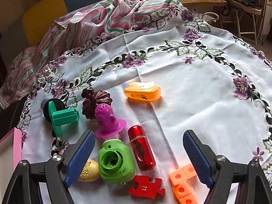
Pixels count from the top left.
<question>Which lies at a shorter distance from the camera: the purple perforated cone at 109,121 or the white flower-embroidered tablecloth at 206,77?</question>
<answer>purple perforated cone</answer>
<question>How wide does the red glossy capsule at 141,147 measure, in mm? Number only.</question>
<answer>25</answer>
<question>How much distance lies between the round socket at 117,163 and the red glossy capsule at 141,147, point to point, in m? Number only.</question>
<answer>0.043</answer>
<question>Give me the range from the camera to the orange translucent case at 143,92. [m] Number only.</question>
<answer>0.240</answer>
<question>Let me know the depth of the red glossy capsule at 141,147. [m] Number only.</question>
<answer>0.177</answer>
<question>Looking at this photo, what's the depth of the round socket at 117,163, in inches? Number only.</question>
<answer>5.9</answer>
